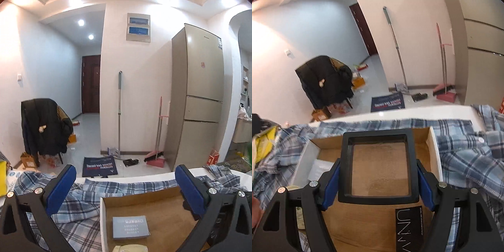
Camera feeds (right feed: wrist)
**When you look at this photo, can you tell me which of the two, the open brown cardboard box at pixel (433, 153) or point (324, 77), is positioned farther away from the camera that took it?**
point (324, 77)

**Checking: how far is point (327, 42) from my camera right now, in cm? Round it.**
195

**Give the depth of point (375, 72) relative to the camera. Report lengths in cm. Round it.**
243

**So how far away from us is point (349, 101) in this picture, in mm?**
1700

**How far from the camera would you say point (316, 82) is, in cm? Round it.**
120

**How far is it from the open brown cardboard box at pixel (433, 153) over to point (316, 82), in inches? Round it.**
56

